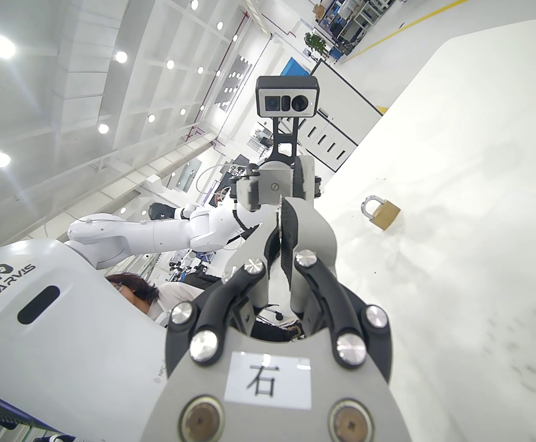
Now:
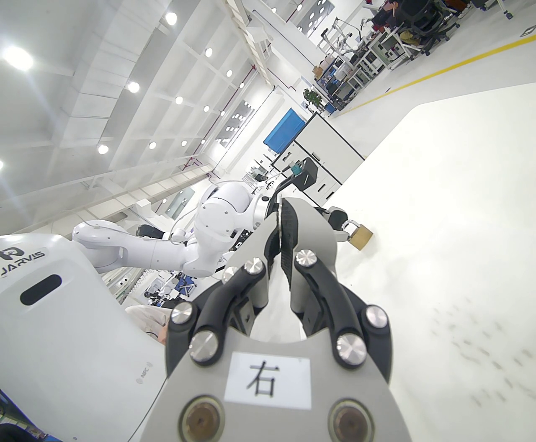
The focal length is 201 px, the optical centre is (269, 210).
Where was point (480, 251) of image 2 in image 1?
out of view
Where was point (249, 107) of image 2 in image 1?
[246, 63]
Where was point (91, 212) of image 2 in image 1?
[105, 194]
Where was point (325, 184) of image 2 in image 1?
[335, 143]
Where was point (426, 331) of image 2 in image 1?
[474, 348]
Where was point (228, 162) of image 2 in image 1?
[231, 127]
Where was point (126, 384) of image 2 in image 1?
[143, 383]
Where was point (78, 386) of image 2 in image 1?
[95, 392]
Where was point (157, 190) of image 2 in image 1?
[164, 165]
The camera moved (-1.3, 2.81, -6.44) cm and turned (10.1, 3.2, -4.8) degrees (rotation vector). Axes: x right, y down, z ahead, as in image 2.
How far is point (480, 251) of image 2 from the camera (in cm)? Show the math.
In image 1: out of view, so can't triangulate
Depth by eye ≈ 20.5 cm
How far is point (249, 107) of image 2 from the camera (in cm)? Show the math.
In image 1: (246, 63)
Lens distortion: small
With the camera's turn undone = (246, 63) rotated by (-10.1, -3.2, 4.8) degrees = (247, 109)
Disparity in x = 247 - 249 = -2 px, too small to triangulate
Depth by eye ≈ 610.5 cm
